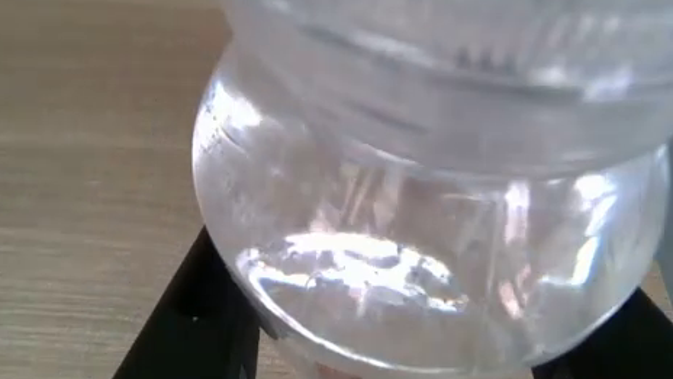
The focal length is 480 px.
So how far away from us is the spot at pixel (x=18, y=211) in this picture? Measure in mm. 250
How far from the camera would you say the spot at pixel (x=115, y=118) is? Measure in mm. 283
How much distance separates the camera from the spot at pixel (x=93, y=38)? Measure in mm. 308
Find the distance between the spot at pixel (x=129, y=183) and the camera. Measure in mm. 264
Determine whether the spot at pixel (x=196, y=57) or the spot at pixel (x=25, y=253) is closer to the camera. spot at pixel (x=25, y=253)
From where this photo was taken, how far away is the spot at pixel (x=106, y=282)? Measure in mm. 237
